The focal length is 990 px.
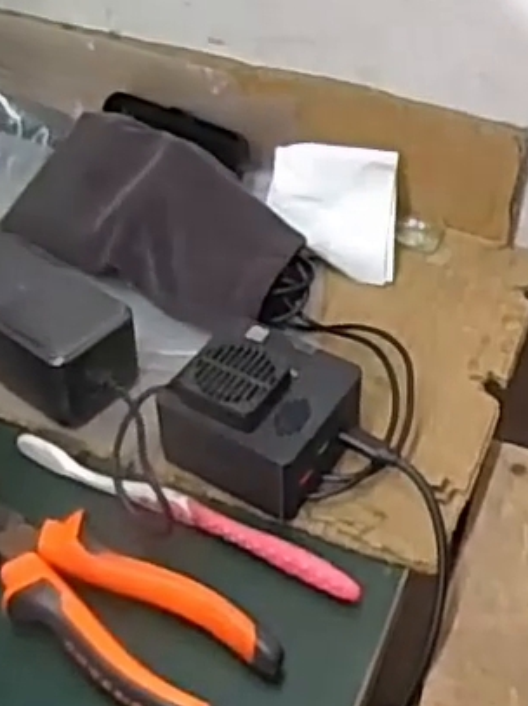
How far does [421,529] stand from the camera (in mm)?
473

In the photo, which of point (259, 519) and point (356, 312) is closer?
point (259, 519)

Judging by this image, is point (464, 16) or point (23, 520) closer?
point (23, 520)

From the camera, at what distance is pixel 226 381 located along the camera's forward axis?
0.468m

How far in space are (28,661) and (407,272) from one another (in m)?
0.303

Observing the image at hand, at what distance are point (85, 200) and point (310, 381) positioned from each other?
207 millimetres

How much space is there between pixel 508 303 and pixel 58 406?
259mm

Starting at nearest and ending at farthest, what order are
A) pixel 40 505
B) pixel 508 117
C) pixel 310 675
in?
pixel 310 675 → pixel 40 505 → pixel 508 117

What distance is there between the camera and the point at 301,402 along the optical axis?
1.551ft

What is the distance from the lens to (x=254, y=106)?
2.019 ft

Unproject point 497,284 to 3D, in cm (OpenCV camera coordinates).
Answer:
(13.9, -4.2, 58.9)

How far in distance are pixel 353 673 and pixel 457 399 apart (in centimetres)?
15.6

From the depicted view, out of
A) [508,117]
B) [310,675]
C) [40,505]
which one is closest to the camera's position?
[310,675]

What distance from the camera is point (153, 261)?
1.844ft

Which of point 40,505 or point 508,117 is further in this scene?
point 508,117

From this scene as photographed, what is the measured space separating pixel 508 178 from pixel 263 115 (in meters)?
0.157

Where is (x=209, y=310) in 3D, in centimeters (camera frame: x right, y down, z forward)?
(-3.0, -2.4, 54.0)

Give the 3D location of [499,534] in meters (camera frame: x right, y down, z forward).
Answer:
(0.116, 0.088, 0.501)

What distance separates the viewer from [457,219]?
62.0cm

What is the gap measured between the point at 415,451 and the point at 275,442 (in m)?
0.085

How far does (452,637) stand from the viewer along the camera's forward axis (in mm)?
467

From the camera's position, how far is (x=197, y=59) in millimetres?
617

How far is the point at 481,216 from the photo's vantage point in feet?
2.004
